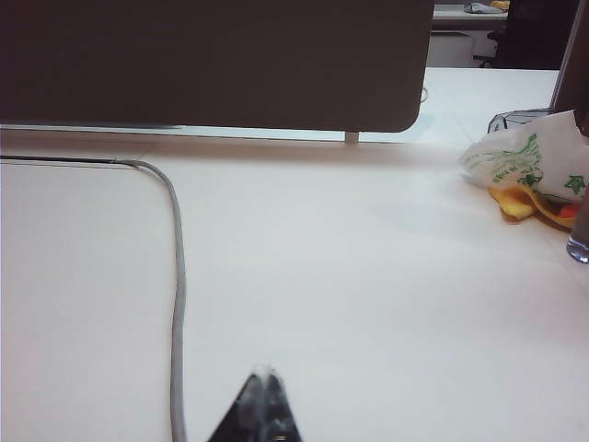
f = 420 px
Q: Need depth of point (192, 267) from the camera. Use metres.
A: 0.394 m.
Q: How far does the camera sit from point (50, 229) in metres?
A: 0.452 m.
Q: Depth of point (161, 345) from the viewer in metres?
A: 0.309 m.
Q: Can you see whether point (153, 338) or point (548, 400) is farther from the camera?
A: Point (153, 338).
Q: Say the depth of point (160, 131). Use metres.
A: 0.750 m.
